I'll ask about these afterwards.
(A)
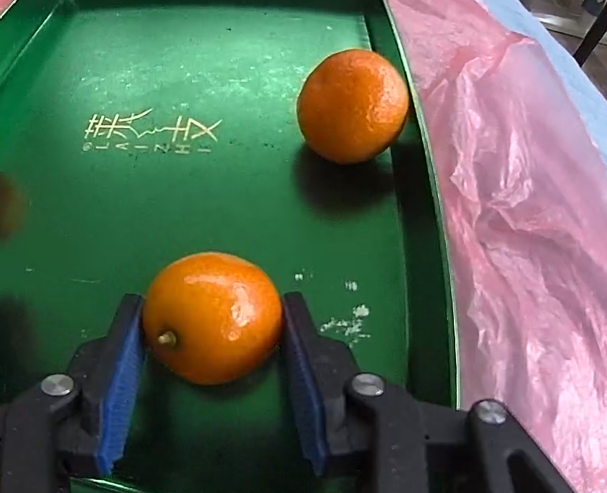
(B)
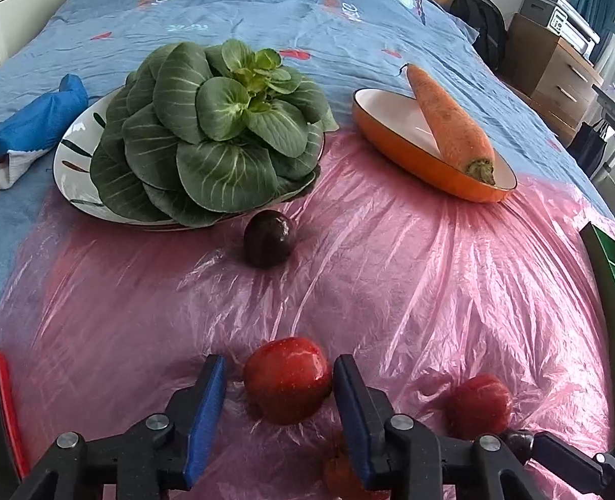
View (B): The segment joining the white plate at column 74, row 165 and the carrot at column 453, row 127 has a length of 30.2 centimetres.
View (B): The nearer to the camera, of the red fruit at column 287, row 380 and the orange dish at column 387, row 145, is the red fruit.
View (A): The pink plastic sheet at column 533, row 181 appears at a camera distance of 15.9 centimetres.
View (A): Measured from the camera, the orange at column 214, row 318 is 10.3 centimetres away.
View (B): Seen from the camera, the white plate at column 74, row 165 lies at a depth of 16.0 centimetres.
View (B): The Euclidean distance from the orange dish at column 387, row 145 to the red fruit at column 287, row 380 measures 18.6 centimetres.
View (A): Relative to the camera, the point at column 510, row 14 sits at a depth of 27.6 centimetres.
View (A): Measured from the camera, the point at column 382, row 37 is 19.1 centimetres away.
